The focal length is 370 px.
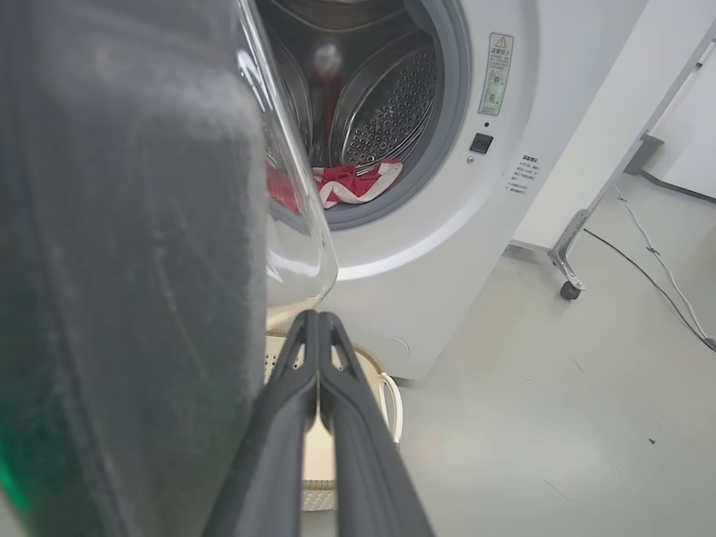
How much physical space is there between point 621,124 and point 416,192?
834mm

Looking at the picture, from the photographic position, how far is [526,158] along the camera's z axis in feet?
1.423

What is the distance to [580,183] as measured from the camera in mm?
1088

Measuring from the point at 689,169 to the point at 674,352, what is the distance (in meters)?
2.414

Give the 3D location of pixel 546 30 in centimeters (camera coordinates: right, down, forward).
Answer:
(17.8, -22.5, 36.2)

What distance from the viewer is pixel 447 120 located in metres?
0.418

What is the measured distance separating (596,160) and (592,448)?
74.9cm

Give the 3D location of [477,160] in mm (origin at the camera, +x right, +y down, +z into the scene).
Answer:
(141, -127, 450)

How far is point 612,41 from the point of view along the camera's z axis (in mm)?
369

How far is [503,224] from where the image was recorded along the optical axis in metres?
0.486

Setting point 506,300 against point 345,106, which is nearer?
point 345,106

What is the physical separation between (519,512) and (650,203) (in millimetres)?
2529

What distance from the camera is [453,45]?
1.235ft

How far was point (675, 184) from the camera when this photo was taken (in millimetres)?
2815

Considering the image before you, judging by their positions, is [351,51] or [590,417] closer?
[351,51]

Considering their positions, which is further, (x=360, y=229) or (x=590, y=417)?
(x=590, y=417)

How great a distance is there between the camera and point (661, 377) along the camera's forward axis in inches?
37.95

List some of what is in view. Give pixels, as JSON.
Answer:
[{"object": "door", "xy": [305, 214]}]
